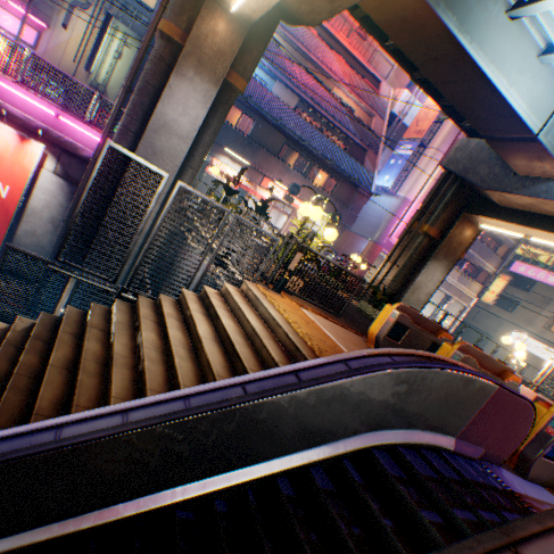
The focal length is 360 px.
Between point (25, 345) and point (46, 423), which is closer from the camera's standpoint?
point (46, 423)

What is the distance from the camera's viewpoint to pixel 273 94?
93.6ft

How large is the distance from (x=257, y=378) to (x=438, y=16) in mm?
10737

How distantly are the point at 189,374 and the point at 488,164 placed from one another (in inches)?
661

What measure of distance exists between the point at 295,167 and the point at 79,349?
26362mm

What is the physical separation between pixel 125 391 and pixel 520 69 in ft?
44.0

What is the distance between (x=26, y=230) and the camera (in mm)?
14062

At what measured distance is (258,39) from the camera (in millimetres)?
12940

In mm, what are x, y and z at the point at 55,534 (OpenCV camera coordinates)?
(-1960, 2277, 2882)

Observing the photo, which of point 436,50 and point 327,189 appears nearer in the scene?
point 436,50

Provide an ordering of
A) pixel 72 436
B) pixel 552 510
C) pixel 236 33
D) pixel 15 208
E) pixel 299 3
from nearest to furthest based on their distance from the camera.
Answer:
pixel 552 510
pixel 72 436
pixel 299 3
pixel 236 33
pixel 15 208

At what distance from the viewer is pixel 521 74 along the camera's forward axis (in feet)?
38.0

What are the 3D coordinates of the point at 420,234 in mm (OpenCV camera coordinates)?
(6946, -1971, 18904)

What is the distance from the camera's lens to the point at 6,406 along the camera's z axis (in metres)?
4.02

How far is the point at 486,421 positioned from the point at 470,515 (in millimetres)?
1478

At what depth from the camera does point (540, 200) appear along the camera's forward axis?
14.5m

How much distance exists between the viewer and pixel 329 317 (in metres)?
9.13

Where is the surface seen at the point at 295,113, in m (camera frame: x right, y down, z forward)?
(1.16, -11.71, 27.57)

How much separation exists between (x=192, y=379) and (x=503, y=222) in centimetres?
1644

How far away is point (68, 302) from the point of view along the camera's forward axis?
22.0 feet

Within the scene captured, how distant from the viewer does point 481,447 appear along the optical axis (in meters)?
4.90

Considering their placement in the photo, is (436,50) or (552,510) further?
(436,50)

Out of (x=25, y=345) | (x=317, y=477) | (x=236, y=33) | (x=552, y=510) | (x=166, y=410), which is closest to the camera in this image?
(x=552, y=510)
